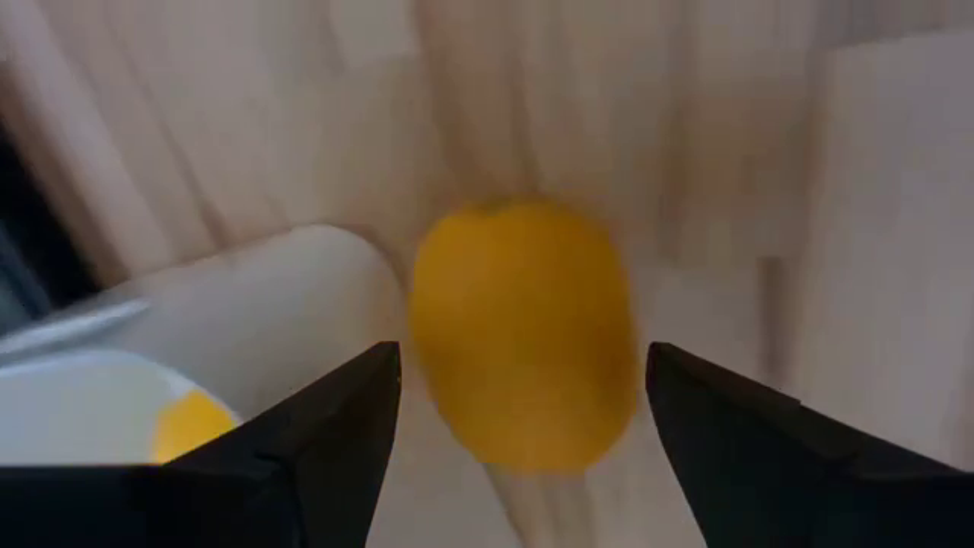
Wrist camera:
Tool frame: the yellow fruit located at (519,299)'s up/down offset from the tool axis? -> up by 5 millimeters
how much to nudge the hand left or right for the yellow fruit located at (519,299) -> left by 2 millimeters
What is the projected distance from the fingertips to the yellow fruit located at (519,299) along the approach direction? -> 27 millimeters
